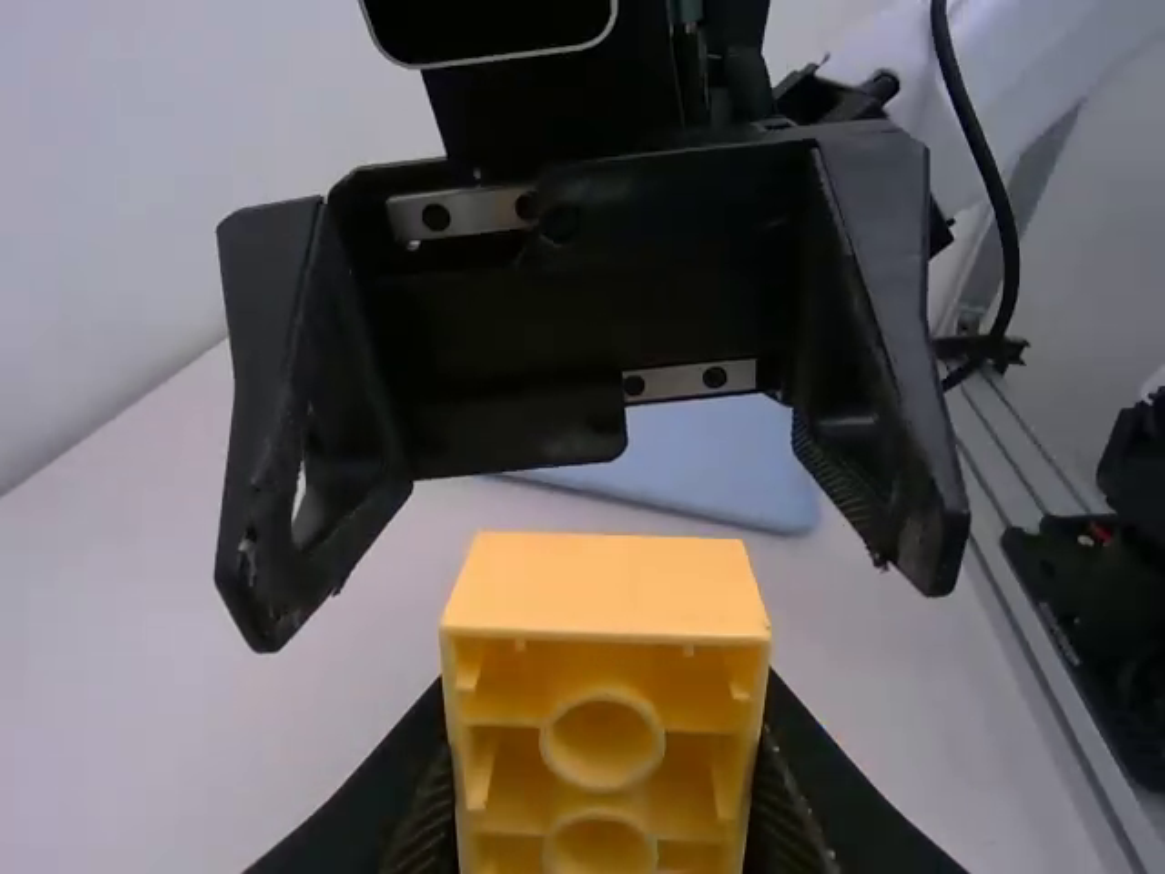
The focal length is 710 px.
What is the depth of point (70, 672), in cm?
36.1
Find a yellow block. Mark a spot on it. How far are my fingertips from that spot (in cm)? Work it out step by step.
Where the fingertips would meet: pixel (601, 701), depth: about 9.5 cm
Yellow block: pixel (605, 660), depth: about 7.2 cm
Forward = object depth - fingertip depth = 7.2 - 9.5 = -2.3 cm
Right of the fingertips: about 0.0 cm
Down from the fingertips: about -1.3 cm
Straight-line distance = sqrt(forward^2 + right^2 + down^2) = sqrt((-2.3)^2 + 0.0^2 + (-1.3)^2) = 2.6 cm
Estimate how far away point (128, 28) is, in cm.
51.9
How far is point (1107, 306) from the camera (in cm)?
83.5
